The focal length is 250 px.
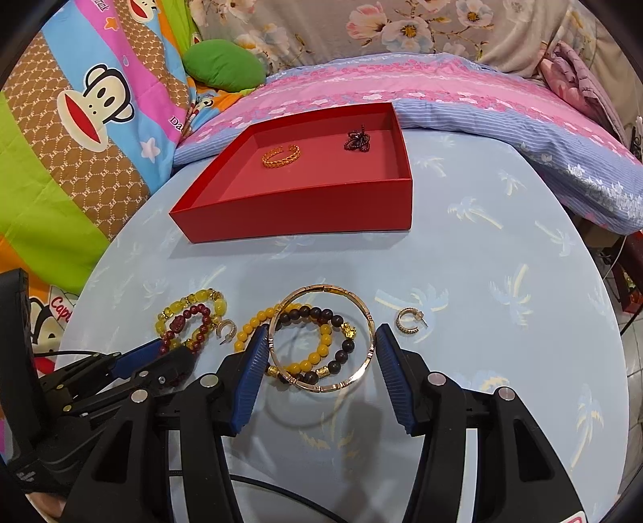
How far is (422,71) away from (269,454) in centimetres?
91.4

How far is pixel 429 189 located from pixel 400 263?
10.3 centimetres

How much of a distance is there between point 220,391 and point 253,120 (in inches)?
20.09

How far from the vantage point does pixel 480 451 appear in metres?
0.054

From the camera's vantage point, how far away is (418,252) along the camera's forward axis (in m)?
0.187

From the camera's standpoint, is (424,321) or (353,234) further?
(353,234)

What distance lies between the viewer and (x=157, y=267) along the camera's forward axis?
0.849 feet

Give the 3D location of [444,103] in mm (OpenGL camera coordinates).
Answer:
(194, 266, -297)

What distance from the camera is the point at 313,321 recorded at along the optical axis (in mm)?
172

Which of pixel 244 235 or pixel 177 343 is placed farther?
pixel 244 235

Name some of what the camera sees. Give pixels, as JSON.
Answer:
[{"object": "gold bangle", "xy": [324, 338]}]

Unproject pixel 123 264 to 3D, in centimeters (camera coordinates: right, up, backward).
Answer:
(-30.2, 1.0, -28.9)

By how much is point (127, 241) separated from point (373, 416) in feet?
1.426

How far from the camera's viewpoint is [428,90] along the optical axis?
38.9cm

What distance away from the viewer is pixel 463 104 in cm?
30.8

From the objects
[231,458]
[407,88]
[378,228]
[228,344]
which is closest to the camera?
[231,458]

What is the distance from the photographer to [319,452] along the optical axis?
116 mm

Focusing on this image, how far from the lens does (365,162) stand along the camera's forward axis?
0.939 feet
